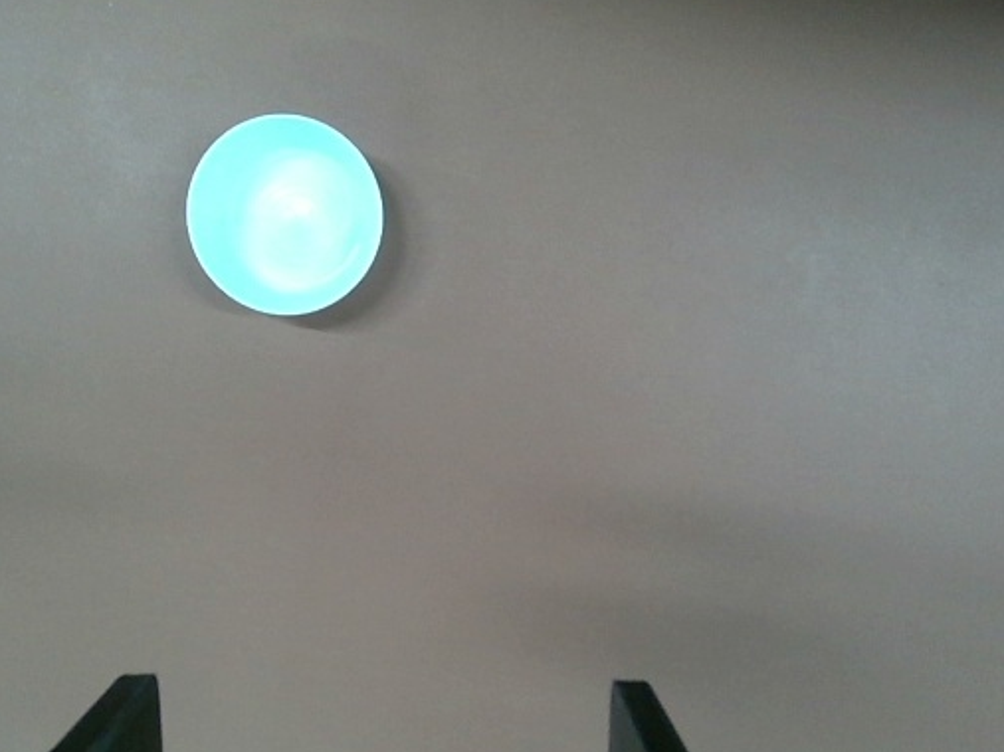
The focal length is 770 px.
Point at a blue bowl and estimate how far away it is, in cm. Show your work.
Location: (286, 212)
Edge pixels: (285, 115), (285, 313)
Span in the image = 313 - 115 = 198 px
Actual span ≈ 12.2 cm
Distance = focal length · actual span / span in the image = 770 · 12.2 / 198 = 47.4 cm
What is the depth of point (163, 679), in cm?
55.7
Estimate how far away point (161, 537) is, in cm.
54.1
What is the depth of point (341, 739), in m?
0.56
